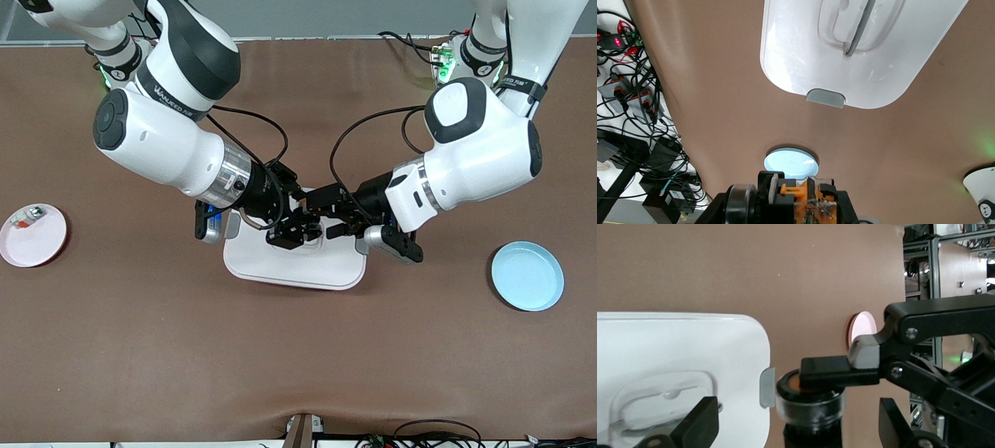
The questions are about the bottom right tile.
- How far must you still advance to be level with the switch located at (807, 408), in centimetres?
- 1 cm
